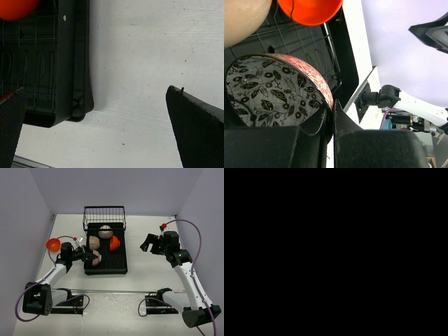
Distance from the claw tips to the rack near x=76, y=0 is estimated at 22.3 cm.
